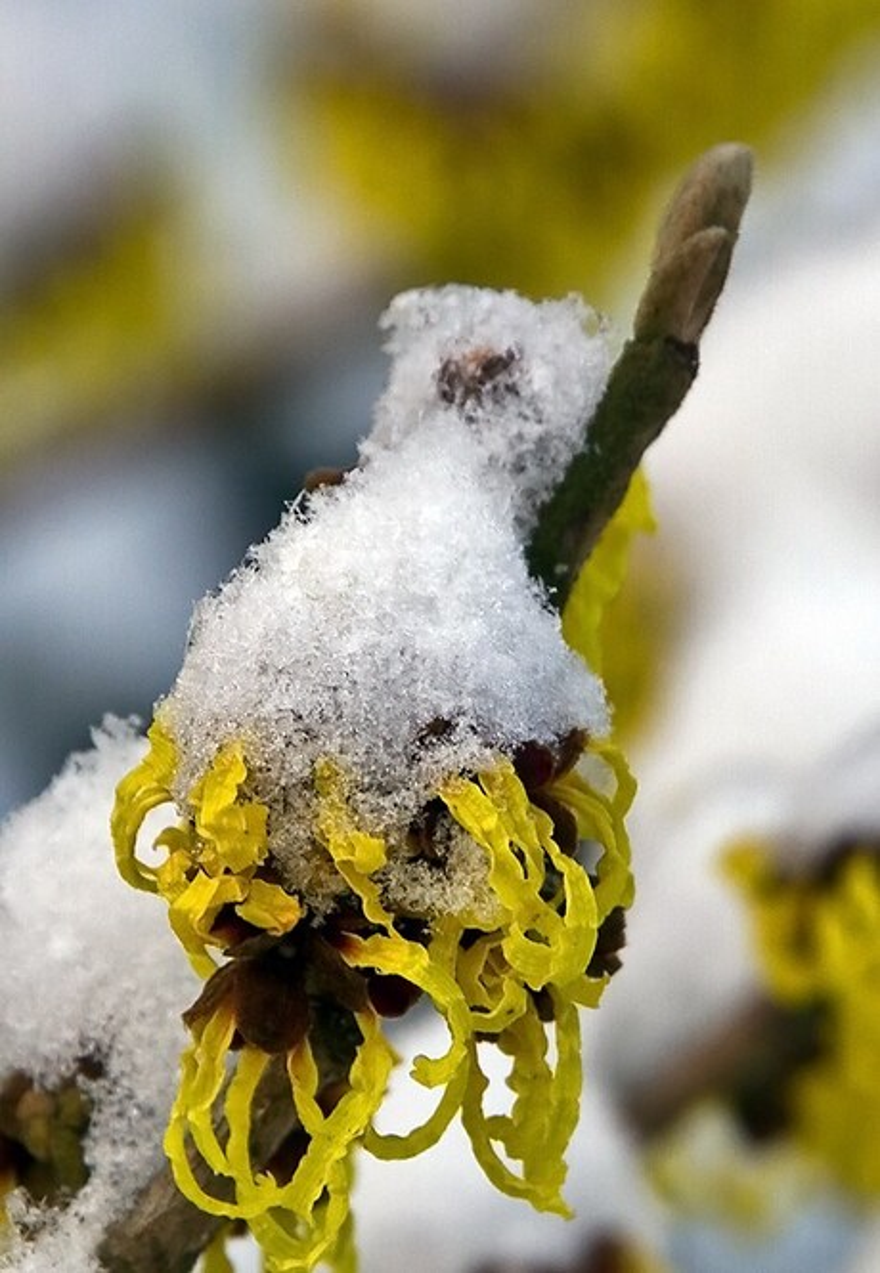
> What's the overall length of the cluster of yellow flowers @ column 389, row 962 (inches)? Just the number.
1.3
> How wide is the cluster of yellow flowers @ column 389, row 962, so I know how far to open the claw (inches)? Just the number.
0.9
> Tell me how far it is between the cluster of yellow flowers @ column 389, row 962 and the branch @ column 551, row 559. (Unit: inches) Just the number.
0.8
